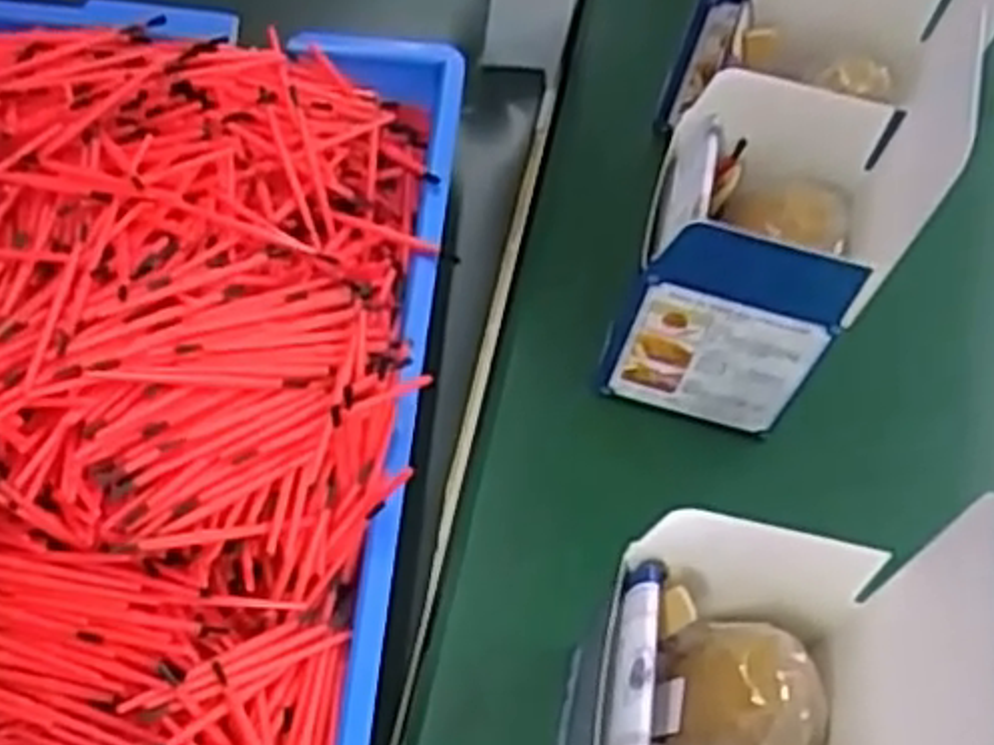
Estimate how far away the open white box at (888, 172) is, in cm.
51.9
